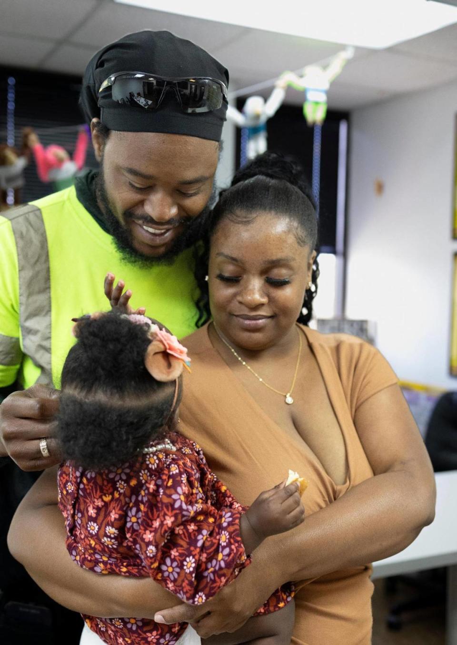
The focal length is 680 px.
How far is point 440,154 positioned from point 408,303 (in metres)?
1.32

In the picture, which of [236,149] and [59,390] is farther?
[236,149]

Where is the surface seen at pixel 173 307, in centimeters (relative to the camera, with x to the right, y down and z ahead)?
(-12, -3, 145)

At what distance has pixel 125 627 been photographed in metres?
1.16

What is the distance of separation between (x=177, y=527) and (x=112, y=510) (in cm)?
11

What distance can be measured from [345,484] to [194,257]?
0.57 metres

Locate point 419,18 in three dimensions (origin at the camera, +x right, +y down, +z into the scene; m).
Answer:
(1.14, -1.81, 4.04)

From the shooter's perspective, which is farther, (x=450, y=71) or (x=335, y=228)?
(x=335, y=228)

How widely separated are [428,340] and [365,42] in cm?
256

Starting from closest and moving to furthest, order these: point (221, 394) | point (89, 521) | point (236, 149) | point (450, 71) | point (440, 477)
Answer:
point (89, 521), point (221, 394), point (440, 477), point (450, 71), point (236, 149)

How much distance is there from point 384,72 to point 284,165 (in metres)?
4.36

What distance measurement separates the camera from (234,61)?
5.09m

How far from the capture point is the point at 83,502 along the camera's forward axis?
1106 mm

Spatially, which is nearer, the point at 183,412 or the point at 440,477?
the point at 183,412

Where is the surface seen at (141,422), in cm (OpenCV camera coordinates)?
(-13, 15, 104)

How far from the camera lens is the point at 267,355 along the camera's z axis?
1409 millimetres

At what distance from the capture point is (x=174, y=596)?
1070mm

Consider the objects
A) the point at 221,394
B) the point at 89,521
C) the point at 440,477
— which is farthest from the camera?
the point at 440,477

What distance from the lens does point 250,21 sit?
13.7 ft

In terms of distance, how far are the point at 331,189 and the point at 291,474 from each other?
6.19 metres

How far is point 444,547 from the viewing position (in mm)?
1957

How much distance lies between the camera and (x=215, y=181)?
1.46 m

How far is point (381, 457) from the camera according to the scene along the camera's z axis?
1316mm
